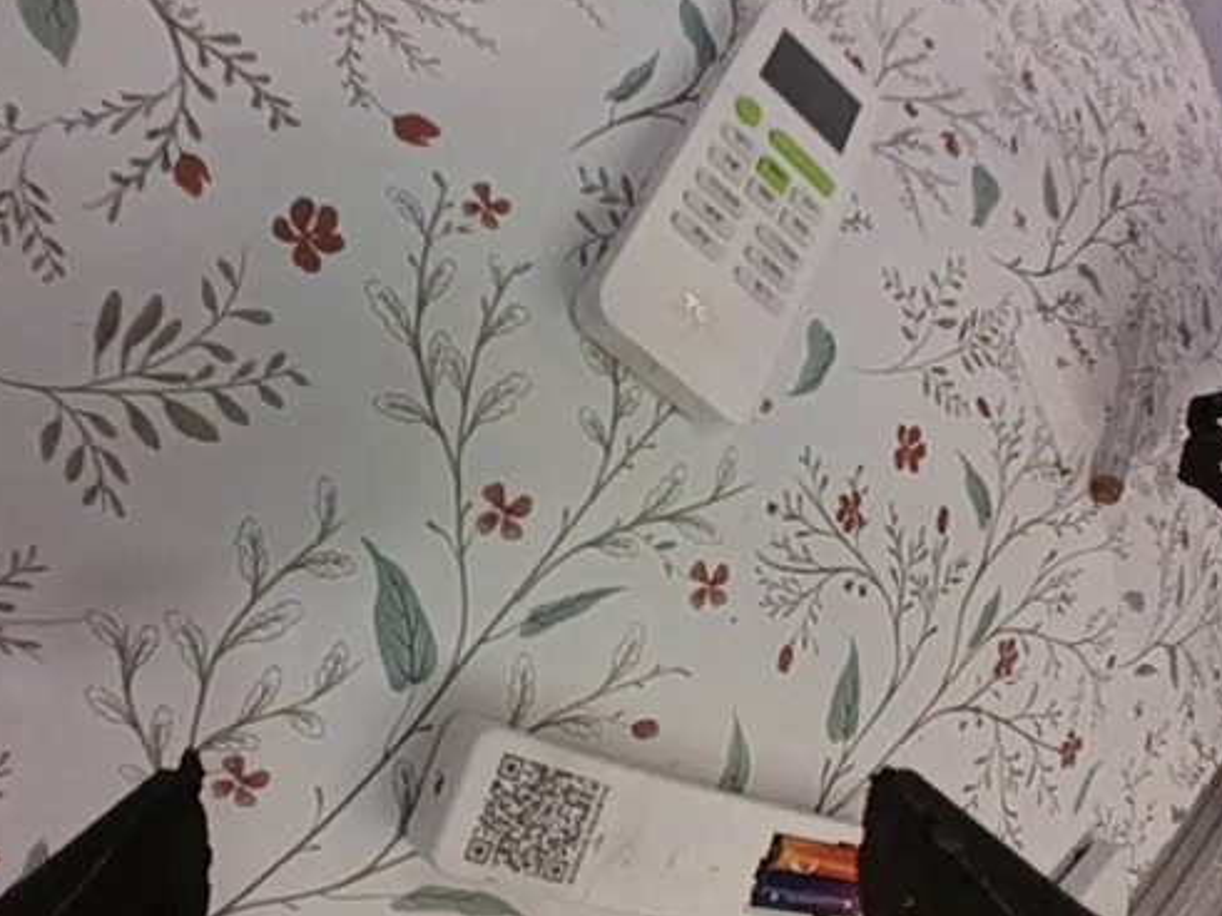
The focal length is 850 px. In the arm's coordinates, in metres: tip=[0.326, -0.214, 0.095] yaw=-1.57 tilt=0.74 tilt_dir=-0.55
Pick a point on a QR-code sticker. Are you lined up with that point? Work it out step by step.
QR-code sticker: pixel (536, 817)
Spot straight below the gripper: (354, 691)
Error right in the picture ≈ 0.037 m
Error up in the picture ≈ -0.028 m
Picture right, in the arm's axes = (cos(yaw), sin(yaw)) = (cos(-1.57), sin(-1.57)) = (0.001, -1.000)
Picture up, in the arm's axes = (-sin(yaw), cos(yaw)) = (1.000, 0.001)
Move = error right × picture right + error up × picture up = 0.037 × (0.001, -1.000) + (-0.028) × (1.000, 0.001) = (-0.028, -0.037) m
Goal = tip + move = (0.326, -0.214) + (-0.028, -0.037) = (0.298, -0.251) m
Length of the move = √((-0.028)² + (-0.037)²) = 0.046 m
Lined up (within 0.02 m)? 0.046 ≥ 0.02, so no
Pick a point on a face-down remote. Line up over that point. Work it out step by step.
Face-down remote: pixel (678, 817)
Spot straight below the gripper: (354, 691)
Error right in the picture ≈ 0.075 m
Error up in the picture ≈ -0.034 m
Picture right, in the arm's axes = (cos(yaw), sin(yaw)) = (cos(-1.57), sin(-1.57)) = (0.001, -1.000)
Picture up, in the arm's axes = (-sin(yaw), cos(yaw)) = (1.000, 0.001)
Move = error right × picture right + error up × picture up = 0.075 × (0.001, -1.000) + (-0.034) × (1.000, 0.001) = (-0.034, -0.075) m
Goal = tip + move = (0.326, -0.214) + (-0.034, -0.075) = (0.292, -0.289) m
Length of the move = √((-0.034)² + (-0.075)²) = 0.082 m
Lined up before moving (within 0.02 m)? 0.082 ≥ 0.02, so no
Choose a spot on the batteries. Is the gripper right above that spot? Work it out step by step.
Batteries: pixel (812, 874)
Spot straight below the gripper: (354, 691)
Error right in the picture ≈ 0.120 m
Error up in the picture ≈ -0.061 m
Picture right, in the arm's axes = (cos(yaw), sin(yaw)) = (cos(-1.57), sin(-1.57)) = (0.001, -1.000)
Picture up, in the arm's axes = (-sin(yaw), cos(yaw)) = (1.000, 0.001)
Move = error right × picture right + error up × picture up = 0.120 × (0.001, -1.000) + (-0.061) × (1.000, 0.001) = (-0.061, -0.120) m
Goal = tip + move = (0.326, -0.214) + (-0.061, -0.120) = (0.265, -0.334) m
Length of the move = √((-0.061)² + (-0.120)²) = 0.135 m
Lined up (within 0.02 m)? 0.135 ≥ 0.02, so no
